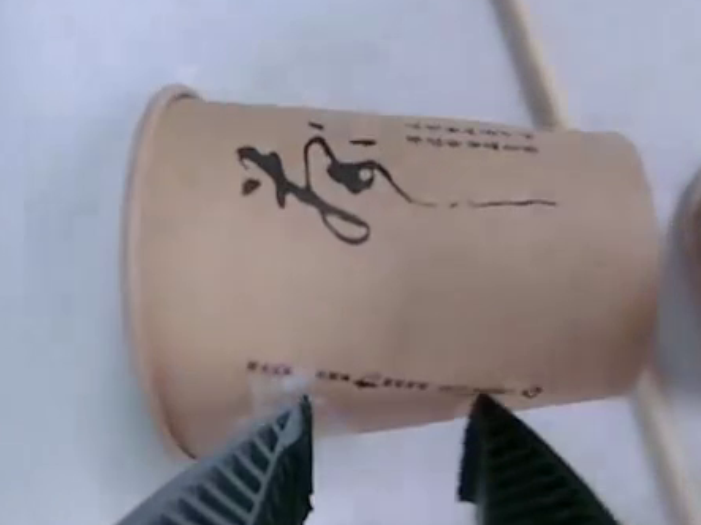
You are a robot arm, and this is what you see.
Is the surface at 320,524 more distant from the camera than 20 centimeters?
No.
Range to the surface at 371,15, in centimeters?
16.1
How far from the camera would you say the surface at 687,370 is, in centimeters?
16.6
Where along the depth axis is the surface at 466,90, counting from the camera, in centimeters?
16.3
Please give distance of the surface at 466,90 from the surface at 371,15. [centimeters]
2.7
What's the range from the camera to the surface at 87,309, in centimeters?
16.9
